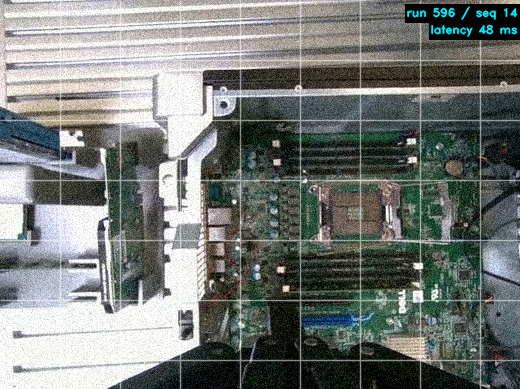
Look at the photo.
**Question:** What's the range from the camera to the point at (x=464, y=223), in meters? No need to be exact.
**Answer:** about 0.35 metres

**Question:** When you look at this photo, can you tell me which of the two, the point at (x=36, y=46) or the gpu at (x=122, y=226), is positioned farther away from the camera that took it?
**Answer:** the point at (x=36, y=46)

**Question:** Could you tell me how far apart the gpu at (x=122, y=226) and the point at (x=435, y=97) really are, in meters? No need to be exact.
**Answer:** about 0.30 metres

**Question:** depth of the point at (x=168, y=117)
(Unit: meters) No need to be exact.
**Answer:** about 0.21 metres

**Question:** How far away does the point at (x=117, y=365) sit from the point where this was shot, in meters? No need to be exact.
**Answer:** about 0.37 metres

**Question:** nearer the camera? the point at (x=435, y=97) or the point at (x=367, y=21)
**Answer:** the point at (x=435, y=97)

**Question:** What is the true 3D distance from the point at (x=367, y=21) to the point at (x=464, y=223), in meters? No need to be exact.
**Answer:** about 0.27 metres

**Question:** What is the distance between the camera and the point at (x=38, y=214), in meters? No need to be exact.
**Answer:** about 0.37 metres

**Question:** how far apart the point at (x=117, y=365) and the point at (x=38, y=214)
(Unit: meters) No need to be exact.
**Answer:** about 0.20 metres

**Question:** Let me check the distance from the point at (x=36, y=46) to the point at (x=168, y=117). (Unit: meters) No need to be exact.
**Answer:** about 0.30 metres

